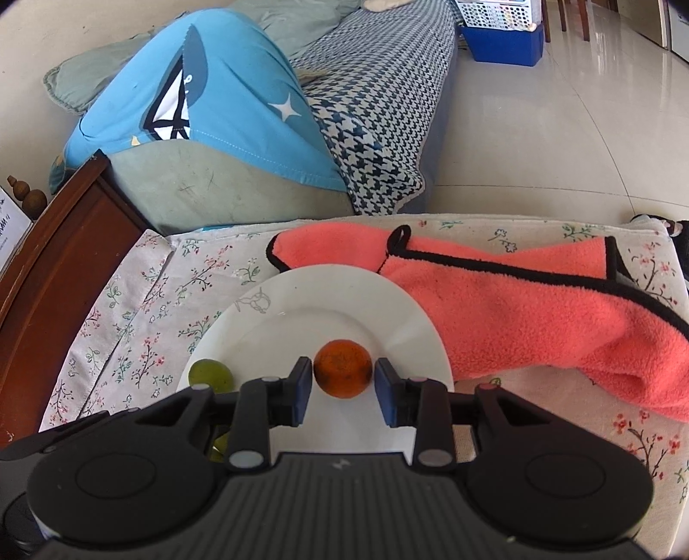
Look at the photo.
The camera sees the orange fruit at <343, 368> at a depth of 16 centimetres.
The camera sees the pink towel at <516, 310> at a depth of 13 centimetres.
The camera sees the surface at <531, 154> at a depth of 70 centimetres.
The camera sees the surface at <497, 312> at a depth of 14 centimetres.
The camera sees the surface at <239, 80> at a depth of 21 centimetres.
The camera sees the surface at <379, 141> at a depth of 35 centimetres.
